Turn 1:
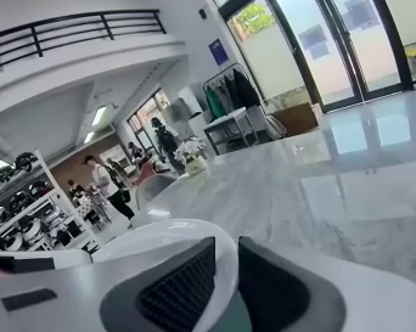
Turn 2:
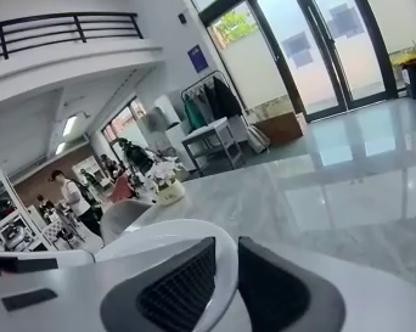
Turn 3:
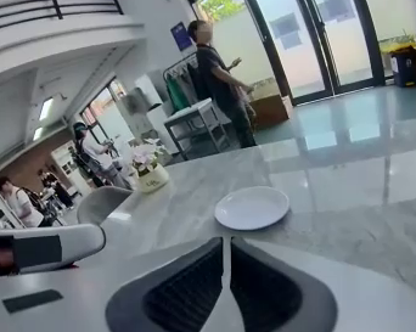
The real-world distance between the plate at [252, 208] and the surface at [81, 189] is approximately 6.48 m.
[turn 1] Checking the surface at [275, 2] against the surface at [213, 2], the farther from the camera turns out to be the surface at [213, 2].
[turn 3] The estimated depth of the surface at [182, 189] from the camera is 0.65 m.
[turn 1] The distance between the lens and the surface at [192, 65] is 3.59 m.
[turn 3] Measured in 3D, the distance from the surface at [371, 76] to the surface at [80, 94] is 6.71 m.
